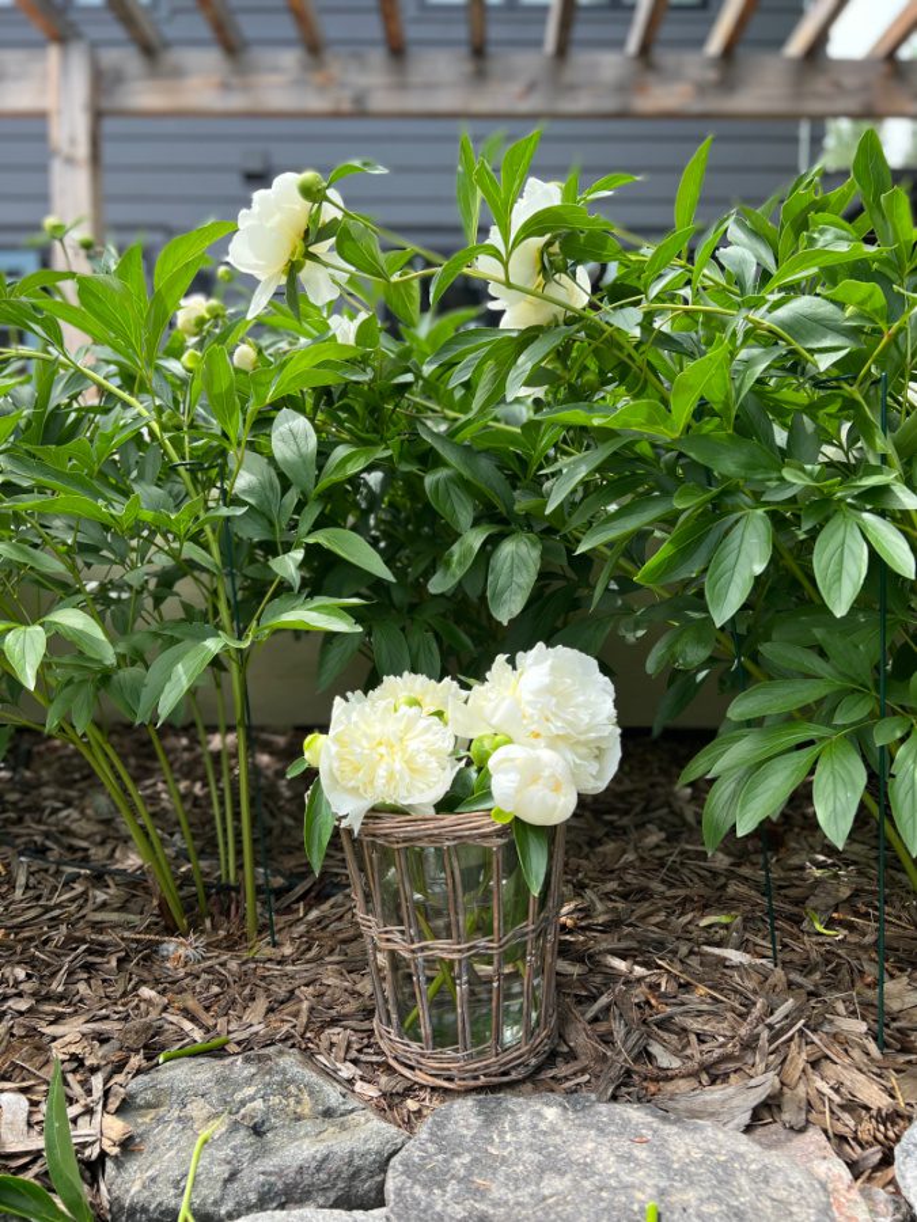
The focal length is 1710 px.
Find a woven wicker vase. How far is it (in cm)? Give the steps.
Pixel: (457, 945)
Edges: (421, 818), (492, 1084)
Size in pixels = sqrt((492 - 421)**2 + (1084 - 818)**2) = 275 px
True size ~ 21.6 cm
Distance from the camera = focal length * true size / size in pixels = 1710 * 21.6 / 275 = 134.3 cm
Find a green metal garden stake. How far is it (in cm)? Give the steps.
Pixel: (882, 748)
Edges: (882, 1047), (887, 379)
Size in pixels = sqrt((887 - 882)**2 + (1047 - 379)**2) = 668 px
True size ~ 51.3 cm
Distance from the camera = focal length * true size / size in pixels = 1710 * 51.3 / 668 = 131.3 cm
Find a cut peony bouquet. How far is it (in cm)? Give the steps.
Pixel: (469, 750)
Edges: (317, 780), (616, 723)
Size in pixels = sqrt((616 - 317)**2 + (780 - 723)**2) = 304 px
True size ~ 22.7 cm
Distance from the camera = focal length * true size / size in pixels = 1710 * 22.7 / 304 = 127.7 cm
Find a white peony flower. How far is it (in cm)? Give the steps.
Pixel: (549, 710)
Edges: (481, 683), (620, 740)
Size in pixels = sqrt((620 - 481)**2 + (740 - 683)**2) = 150 px
True size ~ 11.2 cm
Distance from the camera = focal length * true size / size in pixels = 1710 * 11.2 / 150 = 127.7 cm
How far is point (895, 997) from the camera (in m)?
1.428
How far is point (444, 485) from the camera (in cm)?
148.2
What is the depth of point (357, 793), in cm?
127.0
